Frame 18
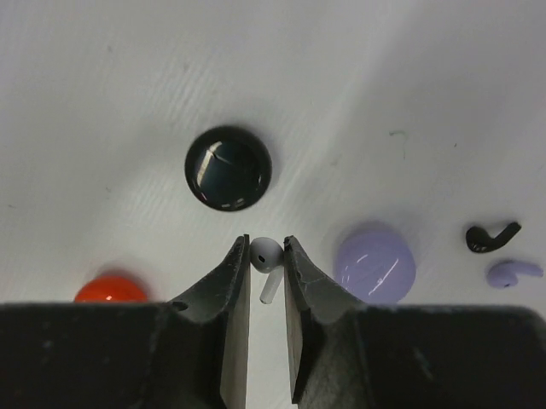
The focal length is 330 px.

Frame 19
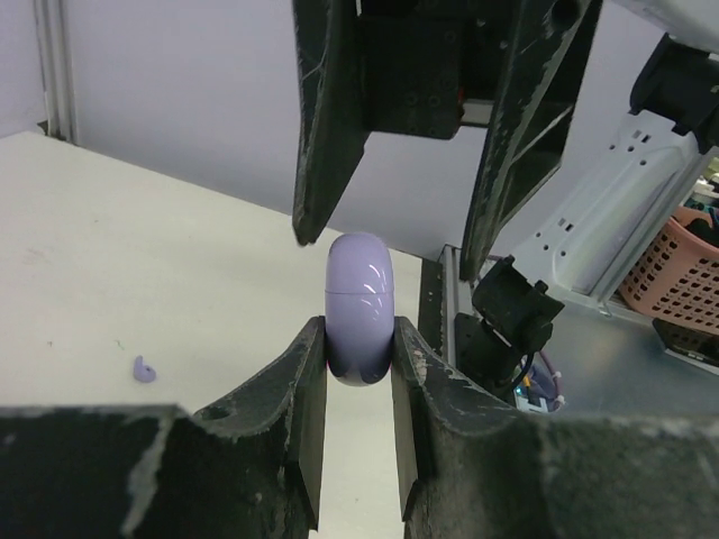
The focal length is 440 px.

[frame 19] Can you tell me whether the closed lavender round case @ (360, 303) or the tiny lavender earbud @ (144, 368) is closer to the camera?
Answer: Going with the closed lavender round case.
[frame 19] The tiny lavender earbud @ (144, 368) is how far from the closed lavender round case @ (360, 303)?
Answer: Around 363 millimetres.
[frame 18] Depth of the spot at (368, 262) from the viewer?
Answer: Estimated at 194 millimetres.
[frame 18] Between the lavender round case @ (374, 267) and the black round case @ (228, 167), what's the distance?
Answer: Around 102 millimetres, point to point.
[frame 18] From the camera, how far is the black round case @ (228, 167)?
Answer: The black round case @ (228, 167) sits about 180 millimetres away.
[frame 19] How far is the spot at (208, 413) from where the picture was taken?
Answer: 73 millimetres from the camera.
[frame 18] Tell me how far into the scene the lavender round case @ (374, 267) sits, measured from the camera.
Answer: Maybe 194 millimetres.
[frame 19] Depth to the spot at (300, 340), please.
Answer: It's 120 millimetres away.
